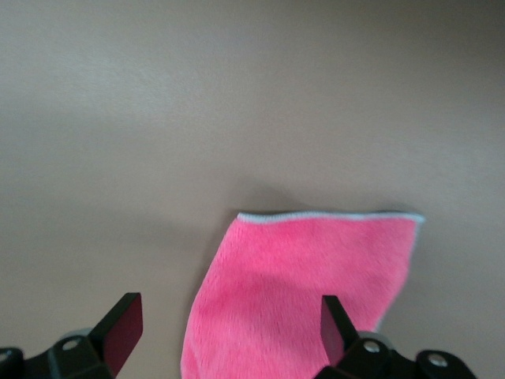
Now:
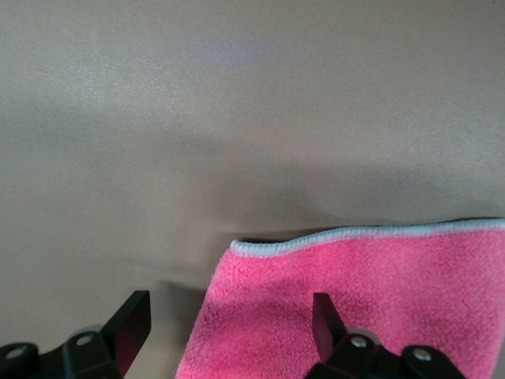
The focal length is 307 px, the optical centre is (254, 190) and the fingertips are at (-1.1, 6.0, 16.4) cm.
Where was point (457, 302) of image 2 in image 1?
[373, 261]
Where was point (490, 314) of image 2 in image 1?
[392, 269]
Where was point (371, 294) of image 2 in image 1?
[322, 253]
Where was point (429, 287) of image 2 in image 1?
[358, 251]
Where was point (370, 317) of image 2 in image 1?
[320, 267]
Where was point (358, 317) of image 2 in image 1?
[313, 266]
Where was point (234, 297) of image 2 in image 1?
[237, 248]
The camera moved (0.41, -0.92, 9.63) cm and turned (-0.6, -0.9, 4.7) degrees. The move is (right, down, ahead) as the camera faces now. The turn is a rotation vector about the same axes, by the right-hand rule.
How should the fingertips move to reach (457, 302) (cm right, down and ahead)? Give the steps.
Match in image 1: (373, 261)
Lens distortion: small
Without the rotation = (373, 261) rotated by (0.6, 0.9, -4.7) degrees = (384, 248)
Disparity in x = 384 - 457 = -73 px
Pixels from centre = 384 - 254 = 130 px
Depth = (focal length · move right - pixels from centre · move ahead) / disparity = (307 · 0.41 - 130 · 9.63) / (-73) = (125.87 - 1251.9) / (-73) = -1126.03 / (-73) = 15.4 cm
Right of the camera ≈ 10.4 cm
Down from the camera ≈ 5.7 cm
Offset = (right, down, depth) - fingertips = (10.4, 5.7, 15.4) - (-1.1, 6.0, 16.4) = (11.5, -0.3, -1.0) cm
If I closed now, would that point be between the fingertips? no
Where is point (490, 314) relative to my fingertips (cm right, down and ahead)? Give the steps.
Match in image 1: (392, 269)
Lens distortion: small
Without the rotation = (392, 269) rotated by (0.6, 0.9, -4.7) degrees = (403, 254)
Disparity in x = 403 - 490 = -87 px
Pixels from centre = 403 - 254 = 149 px
Depth = (focal length · move right - pixels from centre · move ahead) / disparity = (307 · 0.41 - 149 · 9.63) / (-87) = (125.87 - 1434.87) / (-87) = -1309 / (-87) = 15.0 cm
Right of the camera ≈ 11.7 cm
Down from the camera ≈ 6.1 cm
Offset = (right, down, depth) - fingertips = (11.7, 6.1, 15.0) - (-1.1, 6.0, 16.4) = (12.8, 0.1, -1.4) cm
If I closed now, would that point be between the fingertips? no
